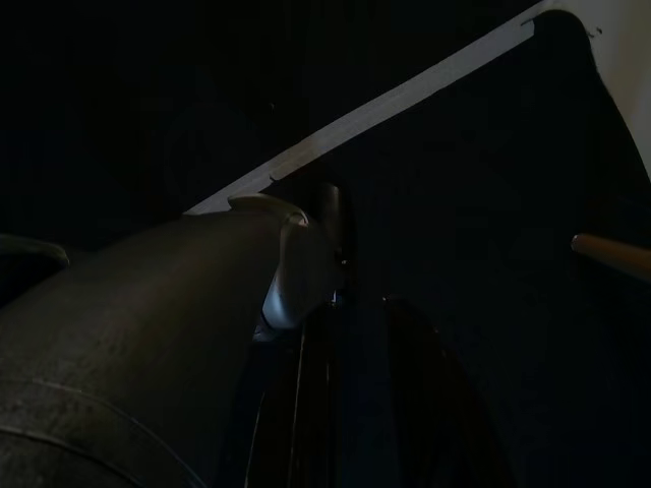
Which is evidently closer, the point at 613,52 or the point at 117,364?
the point at 117,364

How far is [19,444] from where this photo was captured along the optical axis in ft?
0.25

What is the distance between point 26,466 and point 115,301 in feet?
0.12

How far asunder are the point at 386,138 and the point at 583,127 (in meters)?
0.27

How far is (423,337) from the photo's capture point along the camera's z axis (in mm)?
83

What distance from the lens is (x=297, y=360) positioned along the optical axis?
79 mm

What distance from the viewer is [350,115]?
57.3 cm

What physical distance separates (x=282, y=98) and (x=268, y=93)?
0.02 m

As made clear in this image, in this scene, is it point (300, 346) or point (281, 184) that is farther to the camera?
point (281, 184)

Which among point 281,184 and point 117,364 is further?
point 281,184

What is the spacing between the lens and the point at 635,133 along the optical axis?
552 millimetres

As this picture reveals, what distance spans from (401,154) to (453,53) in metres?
0.15

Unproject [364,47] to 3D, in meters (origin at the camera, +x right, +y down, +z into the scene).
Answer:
(0.053, -0.260, 0.561)

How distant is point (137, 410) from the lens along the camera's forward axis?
3.42 inches

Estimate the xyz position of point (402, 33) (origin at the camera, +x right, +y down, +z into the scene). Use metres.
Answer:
(0.103, -0.276, 0.554)

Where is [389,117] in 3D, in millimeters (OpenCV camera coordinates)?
(88, -167, 570)

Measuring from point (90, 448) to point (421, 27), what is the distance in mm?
599

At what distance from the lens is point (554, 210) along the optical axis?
575mm

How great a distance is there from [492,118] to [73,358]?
58.2 cm

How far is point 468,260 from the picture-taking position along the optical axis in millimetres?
591

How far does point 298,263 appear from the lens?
242mm
